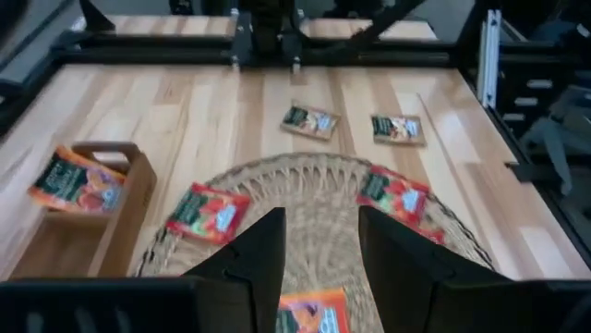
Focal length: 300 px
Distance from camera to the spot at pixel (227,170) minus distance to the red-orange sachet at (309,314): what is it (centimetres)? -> Approximately 10.0 cm
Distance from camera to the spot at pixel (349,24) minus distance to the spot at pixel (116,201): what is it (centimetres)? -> Approximately 34.0 cm
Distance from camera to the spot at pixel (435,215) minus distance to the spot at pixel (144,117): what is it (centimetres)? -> Approximately -9.8 cm
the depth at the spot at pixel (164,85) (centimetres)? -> Approximately 50.2 cm
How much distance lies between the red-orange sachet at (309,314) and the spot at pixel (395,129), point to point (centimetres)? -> Approximately 28.3 cm
